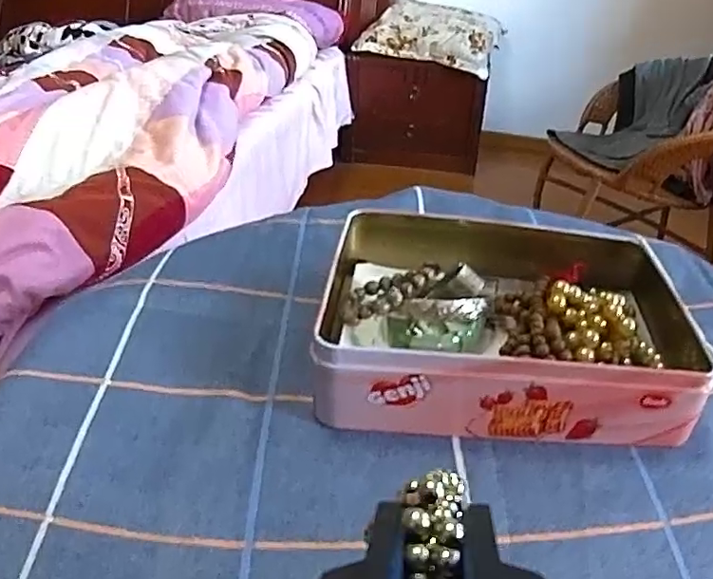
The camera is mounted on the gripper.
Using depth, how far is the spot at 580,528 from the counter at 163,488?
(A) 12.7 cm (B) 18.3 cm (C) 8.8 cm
B
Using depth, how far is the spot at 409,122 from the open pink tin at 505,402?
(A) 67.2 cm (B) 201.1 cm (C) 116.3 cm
B
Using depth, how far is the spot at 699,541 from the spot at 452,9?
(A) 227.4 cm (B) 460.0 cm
A
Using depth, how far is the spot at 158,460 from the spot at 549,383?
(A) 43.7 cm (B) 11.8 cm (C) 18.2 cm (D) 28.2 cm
C
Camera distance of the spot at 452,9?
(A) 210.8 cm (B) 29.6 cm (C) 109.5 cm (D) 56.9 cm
A
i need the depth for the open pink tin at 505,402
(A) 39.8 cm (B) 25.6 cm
B
